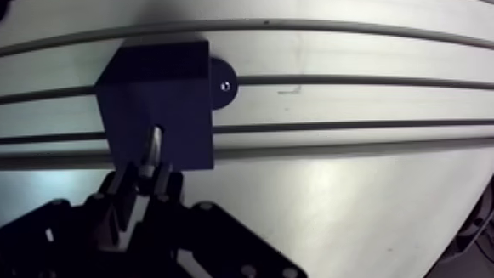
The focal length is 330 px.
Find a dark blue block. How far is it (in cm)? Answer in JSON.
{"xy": [153, 82], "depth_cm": 19.9}
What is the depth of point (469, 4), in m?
0.216
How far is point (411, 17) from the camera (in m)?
0.231
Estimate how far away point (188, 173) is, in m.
0.326
